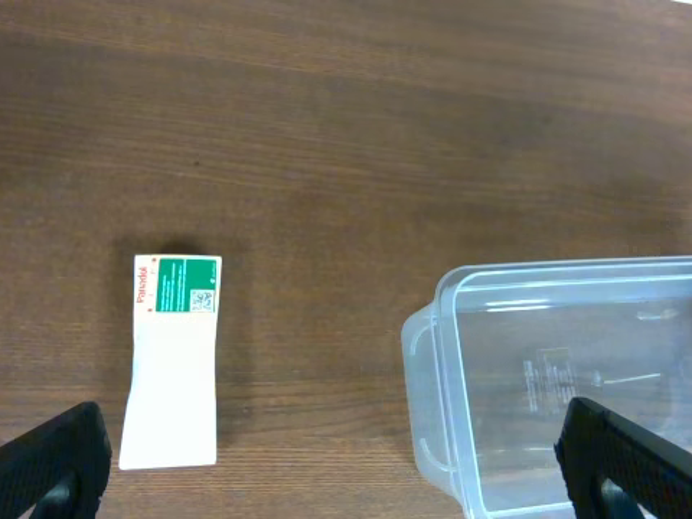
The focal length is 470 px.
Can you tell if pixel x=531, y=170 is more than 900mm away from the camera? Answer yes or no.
No
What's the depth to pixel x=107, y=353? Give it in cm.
It's roughly 28.6cm from the lens.
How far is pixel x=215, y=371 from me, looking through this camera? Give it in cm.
29.7cm, roughly.
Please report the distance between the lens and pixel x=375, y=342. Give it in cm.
32.4cm or so.
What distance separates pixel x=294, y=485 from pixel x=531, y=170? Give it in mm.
Around 303mm, point to point.
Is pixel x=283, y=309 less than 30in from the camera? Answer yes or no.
Yes
